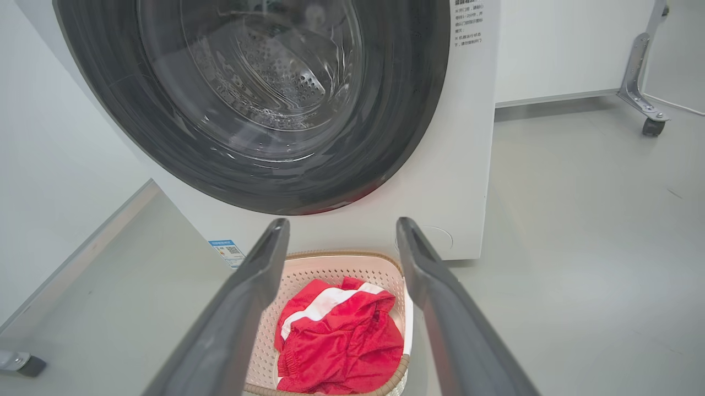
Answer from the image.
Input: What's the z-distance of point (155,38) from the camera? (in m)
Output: 0.351
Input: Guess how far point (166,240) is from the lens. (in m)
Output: 0.946
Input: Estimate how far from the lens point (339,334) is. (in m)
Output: 0.418
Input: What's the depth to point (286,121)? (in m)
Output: 0.427
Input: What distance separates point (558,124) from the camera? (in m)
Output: 0.830
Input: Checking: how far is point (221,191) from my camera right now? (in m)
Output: 0.463
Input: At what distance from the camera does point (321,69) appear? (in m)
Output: 0.382
